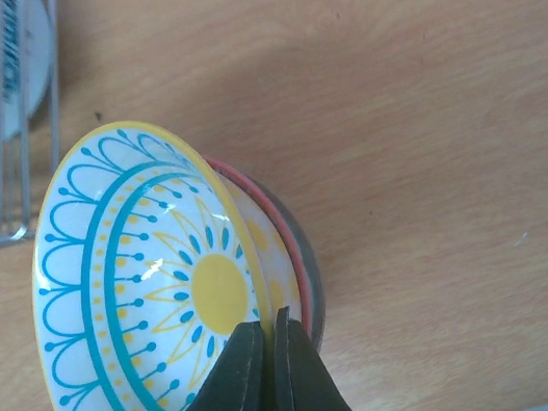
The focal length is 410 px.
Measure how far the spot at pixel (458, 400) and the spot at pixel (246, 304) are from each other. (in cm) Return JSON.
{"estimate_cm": 12.7}

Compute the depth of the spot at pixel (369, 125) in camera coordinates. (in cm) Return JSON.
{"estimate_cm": 22.4}

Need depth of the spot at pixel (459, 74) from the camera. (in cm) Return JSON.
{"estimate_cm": 22.0}

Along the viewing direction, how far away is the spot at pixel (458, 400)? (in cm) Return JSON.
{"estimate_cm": 20.5}

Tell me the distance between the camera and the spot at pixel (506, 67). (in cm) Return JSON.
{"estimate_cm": 21.6}

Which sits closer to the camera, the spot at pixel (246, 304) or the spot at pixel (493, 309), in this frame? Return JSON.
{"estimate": "spot at pixel (246, 304)"}

